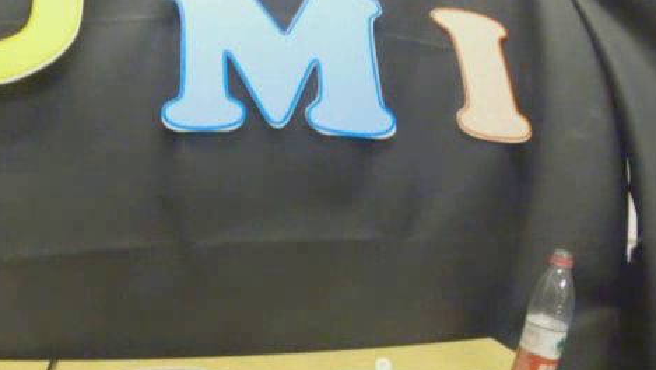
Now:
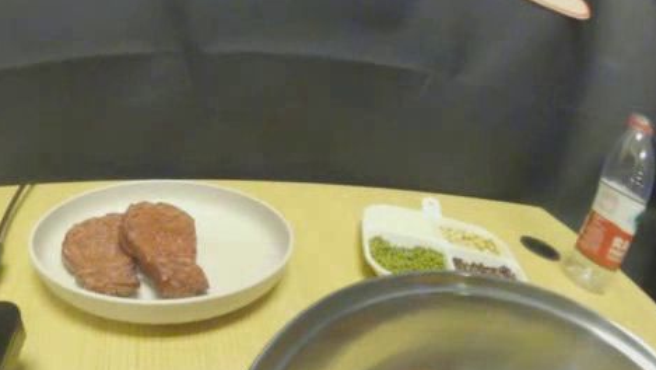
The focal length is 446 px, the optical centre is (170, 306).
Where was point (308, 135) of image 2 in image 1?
[281, 311]
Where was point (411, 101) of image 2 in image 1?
[367, 271]
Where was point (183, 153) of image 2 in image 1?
[180, 333]
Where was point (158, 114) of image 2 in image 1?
[159, 301]
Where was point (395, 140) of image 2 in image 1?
[354, 306]
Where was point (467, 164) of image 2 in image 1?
[419, 314]
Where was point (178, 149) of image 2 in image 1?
[175, 329]
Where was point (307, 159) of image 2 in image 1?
[280, 331]
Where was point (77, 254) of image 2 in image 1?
out of view
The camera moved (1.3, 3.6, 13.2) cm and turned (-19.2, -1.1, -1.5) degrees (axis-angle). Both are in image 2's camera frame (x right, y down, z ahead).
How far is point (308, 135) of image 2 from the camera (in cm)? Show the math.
Match in image 1: (281, 311)
Lens distortion: too large to triangulate
Depth: about 50.8 cm
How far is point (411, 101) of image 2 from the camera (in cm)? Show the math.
Match in image 1: (367, 271)
Lens distortion: too large to triangulate
Depth: about 46.6 cm
